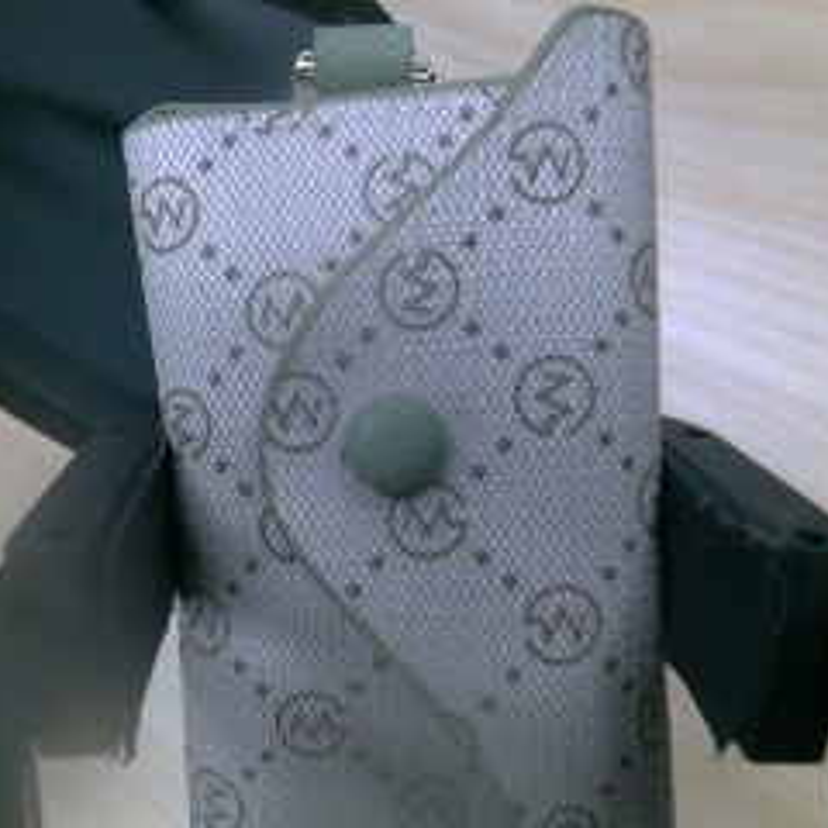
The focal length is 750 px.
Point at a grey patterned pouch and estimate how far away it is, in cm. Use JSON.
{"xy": [398, 236], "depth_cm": 7.3}
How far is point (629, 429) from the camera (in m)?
0.076
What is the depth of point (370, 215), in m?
0.074
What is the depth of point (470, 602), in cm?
7.8
